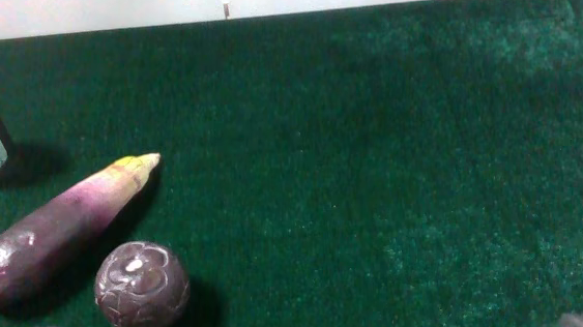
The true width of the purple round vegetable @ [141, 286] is 5.5 centimeters.
